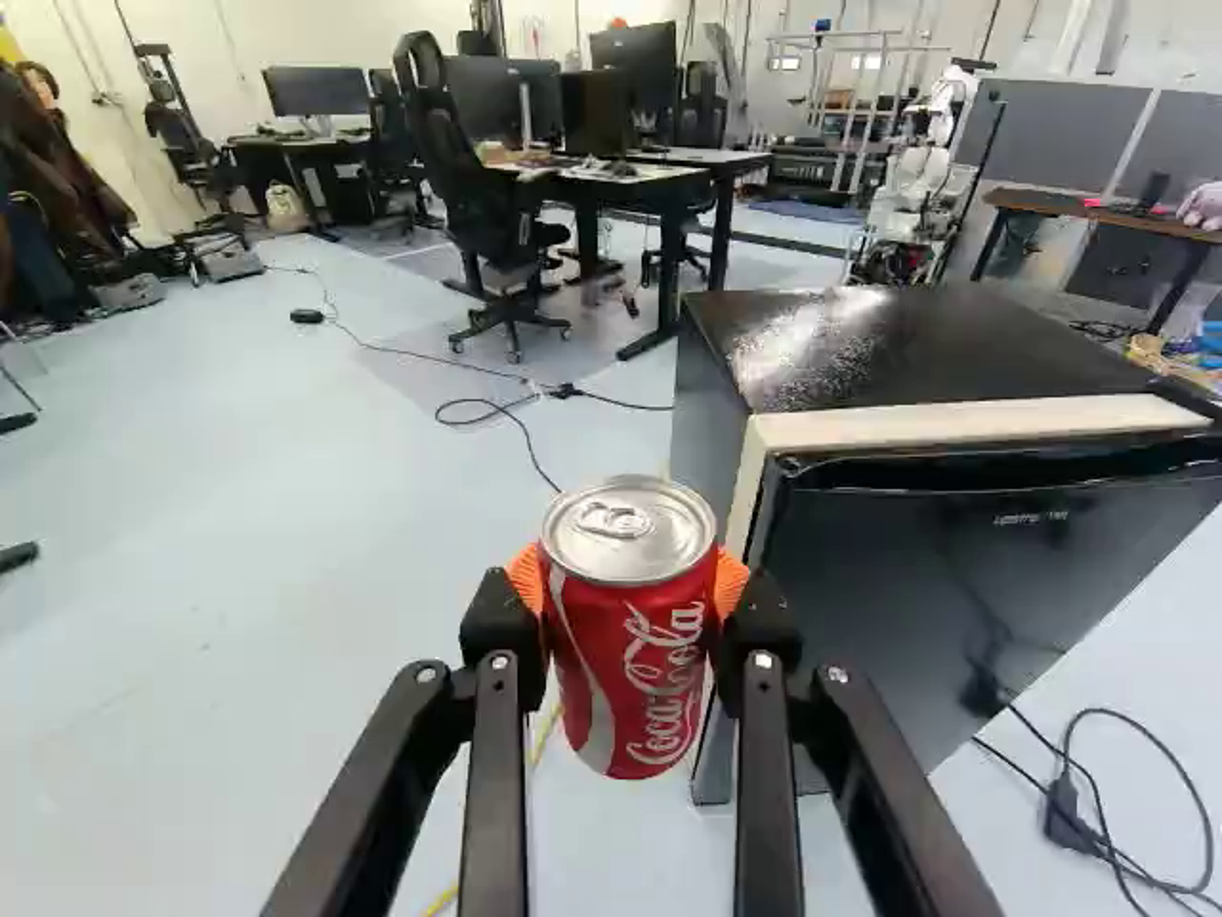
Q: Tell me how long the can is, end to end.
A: around 108 millimetres
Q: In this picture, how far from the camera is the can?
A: around 130 millimetres
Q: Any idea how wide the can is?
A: around 49 millimetres
